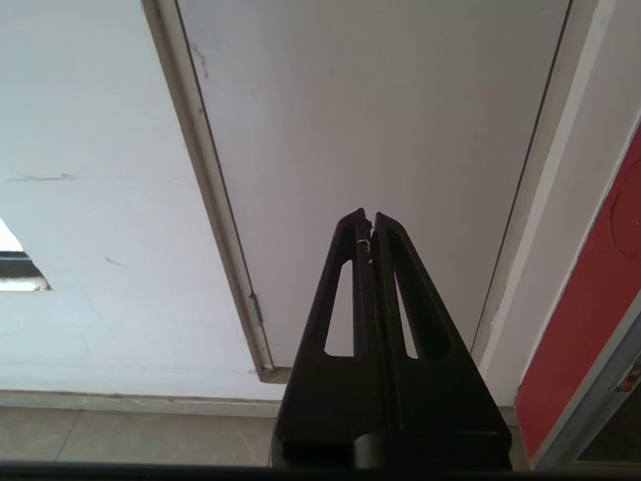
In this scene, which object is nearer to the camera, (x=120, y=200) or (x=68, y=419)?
(x=120, y=200)

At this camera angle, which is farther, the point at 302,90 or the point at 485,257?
the point at 485,257

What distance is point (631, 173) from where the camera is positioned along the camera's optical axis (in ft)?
2.008

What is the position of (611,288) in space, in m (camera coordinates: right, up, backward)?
(0.450, -0.074, -0.658)

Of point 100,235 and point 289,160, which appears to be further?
point 100,235

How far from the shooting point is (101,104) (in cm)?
65.4

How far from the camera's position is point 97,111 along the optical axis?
2.176ft

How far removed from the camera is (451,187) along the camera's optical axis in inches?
29.04

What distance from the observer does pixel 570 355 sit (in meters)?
0.790

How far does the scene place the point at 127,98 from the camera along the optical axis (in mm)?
644

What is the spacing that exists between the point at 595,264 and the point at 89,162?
0.853 meters

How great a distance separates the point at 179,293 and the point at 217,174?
314 mm

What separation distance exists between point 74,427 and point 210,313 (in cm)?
68.2

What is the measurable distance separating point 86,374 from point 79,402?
6.20 inches

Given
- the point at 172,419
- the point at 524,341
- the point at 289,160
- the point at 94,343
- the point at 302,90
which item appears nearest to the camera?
the point at 302,90

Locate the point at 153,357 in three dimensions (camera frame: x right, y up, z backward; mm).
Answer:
(-428, -298, -1117)

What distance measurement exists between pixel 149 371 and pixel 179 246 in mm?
502

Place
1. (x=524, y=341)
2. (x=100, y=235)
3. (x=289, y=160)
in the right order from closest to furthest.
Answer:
(x=289, y=160)
(x=100, y=235)
(x=524, y=341)

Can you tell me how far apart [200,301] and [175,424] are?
21.08 inches

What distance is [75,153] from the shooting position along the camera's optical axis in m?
0.717

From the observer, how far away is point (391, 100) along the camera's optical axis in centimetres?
64.5

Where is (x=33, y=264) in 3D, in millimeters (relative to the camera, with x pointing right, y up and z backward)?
(-646, -53, -986)

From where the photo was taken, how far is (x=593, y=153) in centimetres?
63.9
